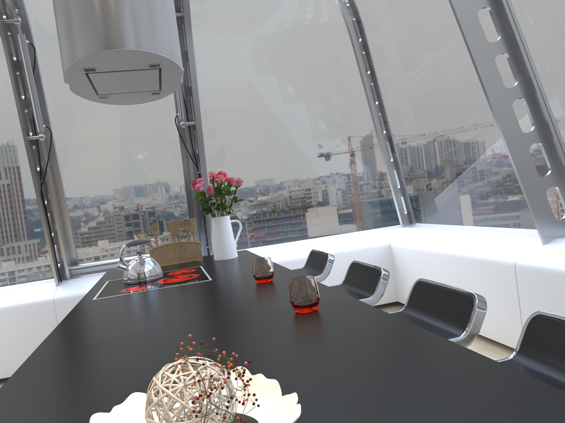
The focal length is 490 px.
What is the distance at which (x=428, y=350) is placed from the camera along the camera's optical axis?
1.05 metres

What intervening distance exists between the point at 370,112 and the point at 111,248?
9.09 feet

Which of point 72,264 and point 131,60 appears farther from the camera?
point 72,264

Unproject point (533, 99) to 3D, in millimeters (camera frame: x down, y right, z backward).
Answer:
(-691, 1553, -3024)

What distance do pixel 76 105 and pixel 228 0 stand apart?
1.58m

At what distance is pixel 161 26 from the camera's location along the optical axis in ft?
7.47

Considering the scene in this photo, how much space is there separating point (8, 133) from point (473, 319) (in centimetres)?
402

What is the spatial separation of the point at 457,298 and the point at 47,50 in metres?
3.83

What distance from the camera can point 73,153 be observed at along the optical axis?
427cm

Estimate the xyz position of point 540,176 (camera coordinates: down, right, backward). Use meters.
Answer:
(-0.24, 1.73, -3.29)

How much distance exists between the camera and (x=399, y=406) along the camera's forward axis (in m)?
0.80

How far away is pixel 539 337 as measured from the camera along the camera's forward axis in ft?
3.91

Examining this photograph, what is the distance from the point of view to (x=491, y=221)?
13.1 ft

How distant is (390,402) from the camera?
0.82 metres

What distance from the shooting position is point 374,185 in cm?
514

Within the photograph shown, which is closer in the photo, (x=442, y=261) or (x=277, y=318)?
(x=277, y=318)

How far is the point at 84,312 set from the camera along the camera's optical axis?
6.62ft

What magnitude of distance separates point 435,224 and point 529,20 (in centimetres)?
242

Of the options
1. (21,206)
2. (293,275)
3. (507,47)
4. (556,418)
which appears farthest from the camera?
(21,206)

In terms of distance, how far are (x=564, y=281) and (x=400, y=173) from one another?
2.57 meters

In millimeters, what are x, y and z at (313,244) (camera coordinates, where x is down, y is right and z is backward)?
(329, 307, -4823)

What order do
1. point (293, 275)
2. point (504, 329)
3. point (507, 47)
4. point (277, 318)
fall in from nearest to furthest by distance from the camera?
1. point (277, 318)
2. point (293, 275)
3. point (507, 47)
4. point (504, 329)

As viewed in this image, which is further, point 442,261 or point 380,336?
point 442,261
